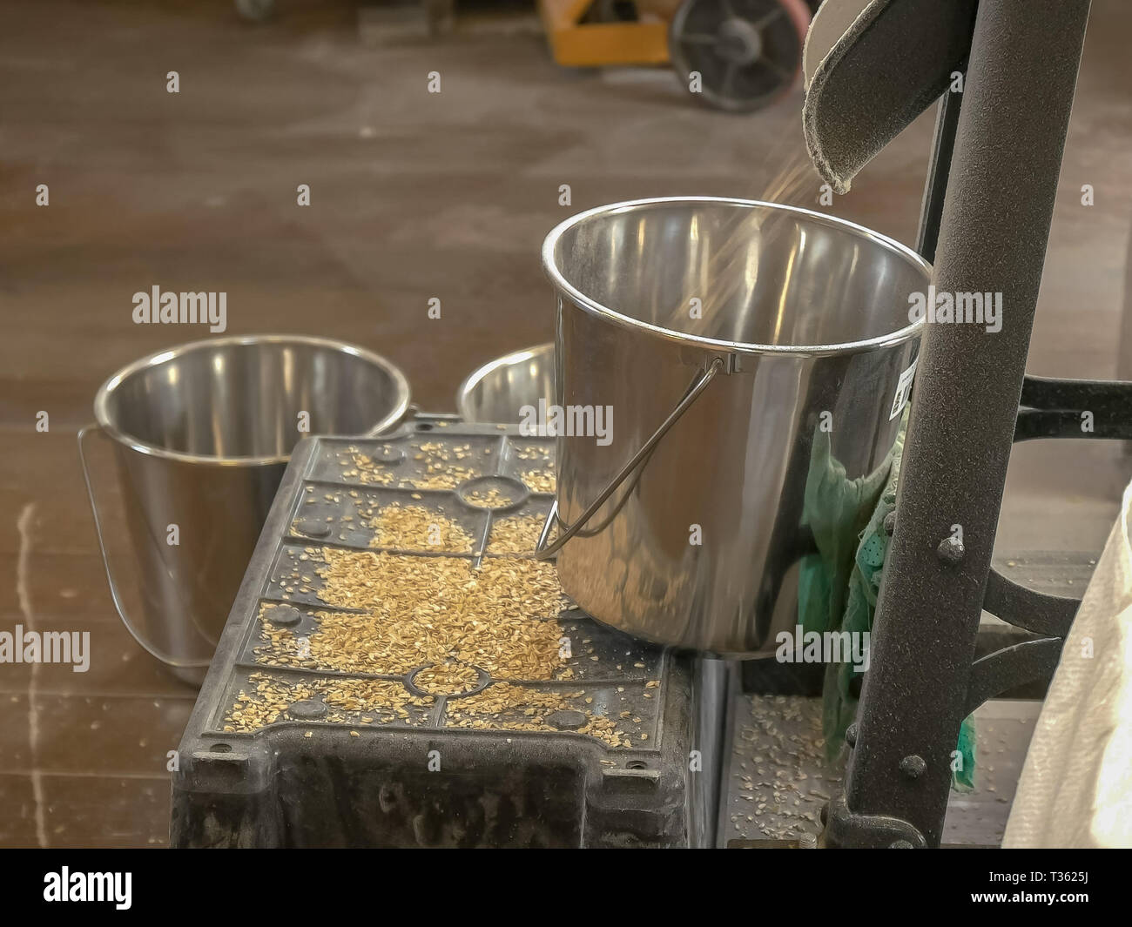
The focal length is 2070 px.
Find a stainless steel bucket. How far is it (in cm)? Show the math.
Position in the image: (717, 404)
Edges: (652, 639), (771, 204)
Span in pixels = sqrt((771 - 652)^2 + (639 - 204)^2) = 451 px
Real span ≈ 32.4 cm
Depth = focal length * real span / span in pixels = 2070 * 32.4 / 451 = 148.7 cm
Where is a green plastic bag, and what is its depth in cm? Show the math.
Position in the image: (852, 576)
Edges: (825, 433), (954, 787)
Span in pixels = sqrt((954 - 825)^2 + (787 - 433)^2) = 377 px
Real span ≈ 27.1 cm
Depth = focal length * real span / span in pixels = 2070 * 27.1 / 377 = 148.8 cm
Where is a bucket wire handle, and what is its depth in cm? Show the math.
Position in the image: (110, 574)
Edges: (78, 432), (166, 664)
Span in pixels = sqrt((166 - 78)^2 + (664 - 432)^2) = 248 px
Real span ≈ 23.7 cm
Depth = focal length * real span / span in pixels = 2070 * 23.7 / 248 = 197.8 cm
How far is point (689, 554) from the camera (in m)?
1.479
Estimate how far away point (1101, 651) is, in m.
1.217
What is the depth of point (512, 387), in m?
2.170
